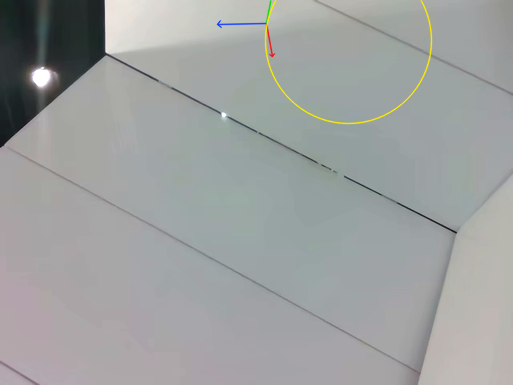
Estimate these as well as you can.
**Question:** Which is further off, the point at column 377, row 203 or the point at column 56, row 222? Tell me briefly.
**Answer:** The more distant is the point at column 377, row 203.

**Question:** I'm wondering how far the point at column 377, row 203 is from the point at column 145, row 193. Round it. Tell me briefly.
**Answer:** About 23 inches, straight-line.

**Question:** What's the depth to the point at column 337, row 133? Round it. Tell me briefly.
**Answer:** Roughly 46 inches.

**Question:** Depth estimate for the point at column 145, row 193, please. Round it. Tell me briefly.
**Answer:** The camera is 43 inches from the point at column 145, row 193.

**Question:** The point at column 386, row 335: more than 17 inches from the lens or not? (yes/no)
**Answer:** yes

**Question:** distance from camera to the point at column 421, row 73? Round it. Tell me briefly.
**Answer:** Somewhere near 39 inches.

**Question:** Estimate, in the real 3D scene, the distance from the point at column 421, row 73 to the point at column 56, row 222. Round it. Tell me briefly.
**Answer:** That's roughly 32 inches.

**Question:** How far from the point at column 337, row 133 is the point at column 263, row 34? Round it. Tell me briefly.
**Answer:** They're about 11 inches apart.

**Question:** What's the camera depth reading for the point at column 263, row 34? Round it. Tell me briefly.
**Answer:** 41 inches from the camera.

